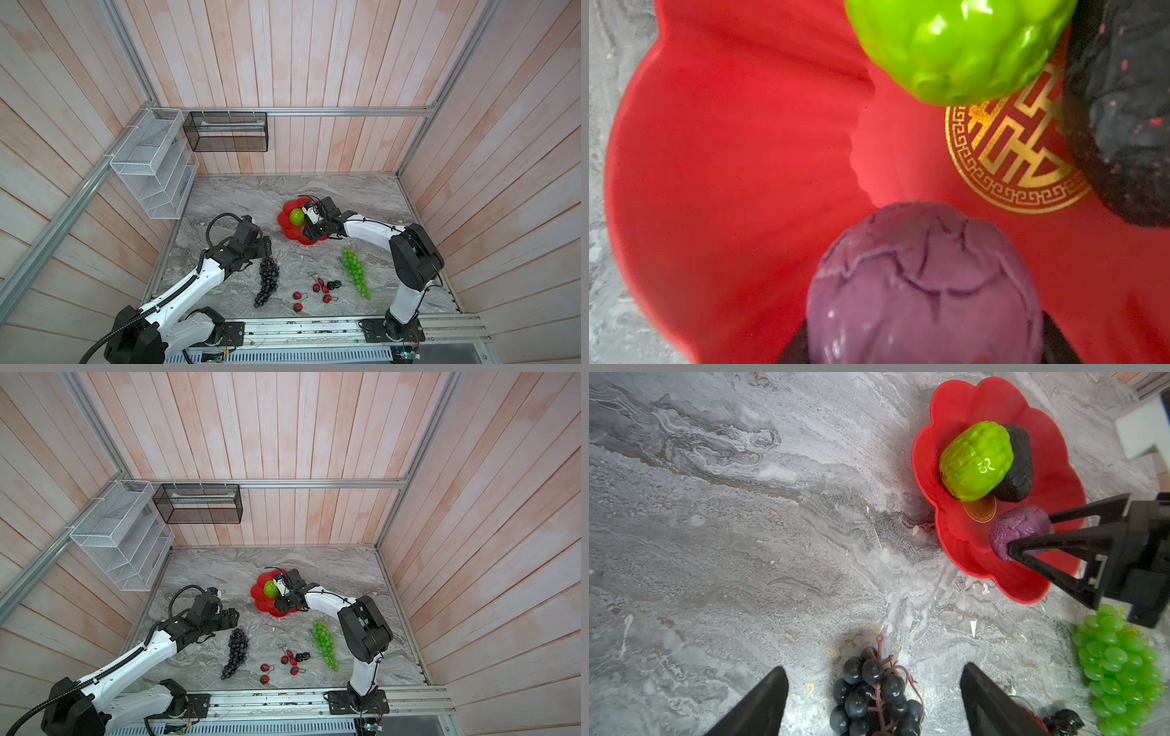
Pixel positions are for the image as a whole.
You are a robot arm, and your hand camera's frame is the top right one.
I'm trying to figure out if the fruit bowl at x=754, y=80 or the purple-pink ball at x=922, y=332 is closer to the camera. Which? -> the purple-pink ball
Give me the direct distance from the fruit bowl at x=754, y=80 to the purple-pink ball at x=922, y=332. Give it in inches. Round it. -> 4 inches
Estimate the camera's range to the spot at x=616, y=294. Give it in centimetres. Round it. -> 19 centimetres
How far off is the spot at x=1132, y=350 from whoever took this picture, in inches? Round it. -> 5 inches
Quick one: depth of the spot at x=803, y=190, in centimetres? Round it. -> 15 centimetres
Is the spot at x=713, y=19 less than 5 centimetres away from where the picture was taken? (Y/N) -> N
